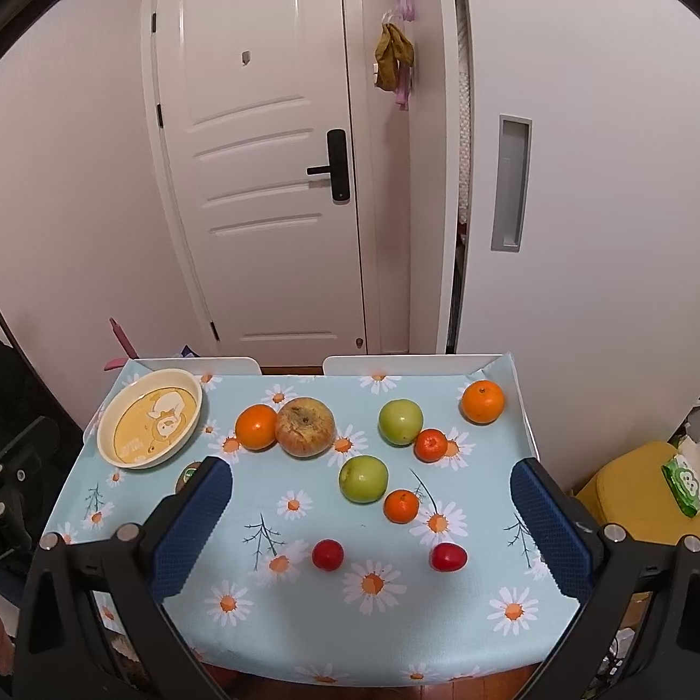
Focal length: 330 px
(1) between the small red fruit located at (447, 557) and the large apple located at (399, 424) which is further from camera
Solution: Of the small red fruit located at (447, 557) and the large apple located at (399, 424), the one sitting further away is the large apple.
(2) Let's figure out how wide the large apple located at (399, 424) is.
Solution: Edge to edge, the large apple located at (399, 424) spans 2.1 inches.
